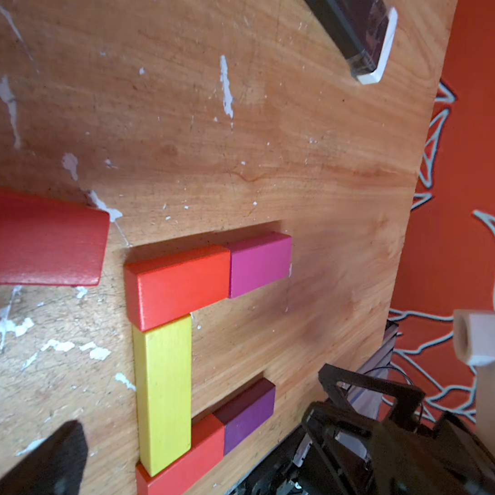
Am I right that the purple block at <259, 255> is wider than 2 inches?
no
